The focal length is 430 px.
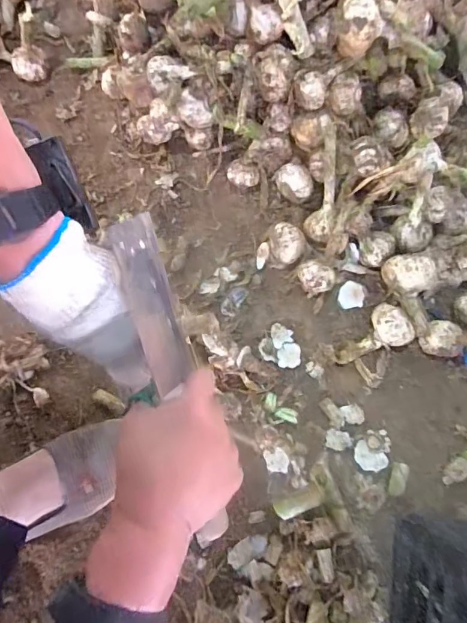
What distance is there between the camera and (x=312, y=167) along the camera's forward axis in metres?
0.551

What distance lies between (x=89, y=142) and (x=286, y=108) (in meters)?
0.299

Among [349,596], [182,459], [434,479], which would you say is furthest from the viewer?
[434,479]

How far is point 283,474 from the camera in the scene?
0.494 meters

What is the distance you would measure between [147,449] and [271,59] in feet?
1.432

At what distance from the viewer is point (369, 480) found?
489 mm

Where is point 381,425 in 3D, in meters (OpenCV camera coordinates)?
(0.181, 0.139, 0.524)

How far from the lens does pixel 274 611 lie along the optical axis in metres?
0.461

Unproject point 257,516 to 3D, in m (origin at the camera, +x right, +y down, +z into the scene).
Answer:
(0.027, 0.232, 0.485)

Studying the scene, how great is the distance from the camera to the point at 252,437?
0.505 meters

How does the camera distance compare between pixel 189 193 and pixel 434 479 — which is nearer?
pixel 434 479

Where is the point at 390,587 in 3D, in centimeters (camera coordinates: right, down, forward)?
(16.7, 29.4, 45.6)

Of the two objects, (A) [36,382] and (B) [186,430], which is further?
(A) [36,382]

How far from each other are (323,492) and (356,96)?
17.66 inches

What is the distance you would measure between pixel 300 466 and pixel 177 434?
255 millimetres

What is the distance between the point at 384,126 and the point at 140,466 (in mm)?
476

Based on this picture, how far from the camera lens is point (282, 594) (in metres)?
0.459

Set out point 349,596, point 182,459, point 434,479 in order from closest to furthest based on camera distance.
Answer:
point 182,459, point 349,596, point 434,479

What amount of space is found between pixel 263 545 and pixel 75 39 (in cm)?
75.8

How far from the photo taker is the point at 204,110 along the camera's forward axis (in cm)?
53.1

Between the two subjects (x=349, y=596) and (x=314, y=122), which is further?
(x=314, y=122)

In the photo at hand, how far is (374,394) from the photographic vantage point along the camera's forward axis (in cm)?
53.2

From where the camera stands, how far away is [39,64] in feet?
2.076
